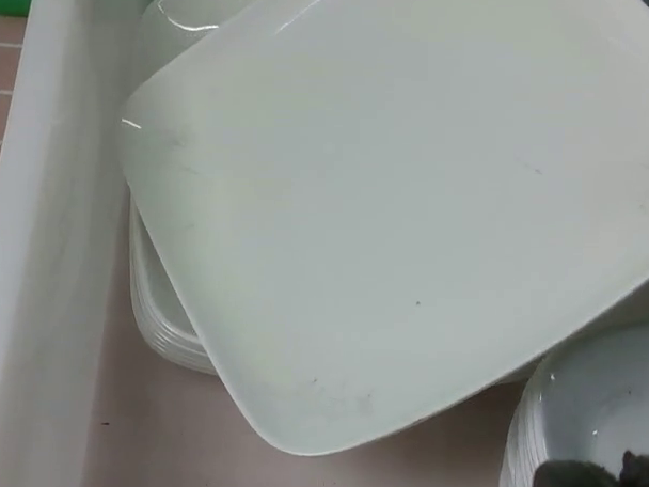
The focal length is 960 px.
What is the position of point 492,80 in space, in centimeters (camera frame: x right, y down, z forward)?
(7.5, -7.3, 44.8)

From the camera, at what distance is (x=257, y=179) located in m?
0.478

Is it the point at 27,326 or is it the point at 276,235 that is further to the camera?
the point at 276,235

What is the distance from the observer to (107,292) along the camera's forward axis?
0.524 metres

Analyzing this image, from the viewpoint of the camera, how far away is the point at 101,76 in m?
0.488

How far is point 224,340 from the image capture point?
43.5cm

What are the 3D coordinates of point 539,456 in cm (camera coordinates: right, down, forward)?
(9.2, 9.2, 42.1)

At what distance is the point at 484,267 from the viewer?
1.362 feet

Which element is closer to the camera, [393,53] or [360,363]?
[360,363]

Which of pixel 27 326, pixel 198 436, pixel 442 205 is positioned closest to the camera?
pixel 27 326

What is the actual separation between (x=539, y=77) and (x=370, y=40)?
0.288 feet

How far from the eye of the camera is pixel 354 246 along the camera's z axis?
0.443m

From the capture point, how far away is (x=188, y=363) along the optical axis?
0.479 m

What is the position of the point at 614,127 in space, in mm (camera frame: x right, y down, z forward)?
(121, -48, 420)

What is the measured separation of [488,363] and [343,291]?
0.077m

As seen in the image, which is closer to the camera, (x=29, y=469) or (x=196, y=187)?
(x=29, y=469)

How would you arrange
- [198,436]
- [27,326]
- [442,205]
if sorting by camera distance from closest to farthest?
[27,326] < [442,205] < [198,436]

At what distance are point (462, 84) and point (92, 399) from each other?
248mm

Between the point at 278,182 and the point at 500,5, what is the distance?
130 mm

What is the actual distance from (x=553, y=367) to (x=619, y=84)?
0.125 metres

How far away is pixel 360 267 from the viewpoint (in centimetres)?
43.6

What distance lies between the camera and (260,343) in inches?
16.87

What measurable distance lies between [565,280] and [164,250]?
19.0 cm
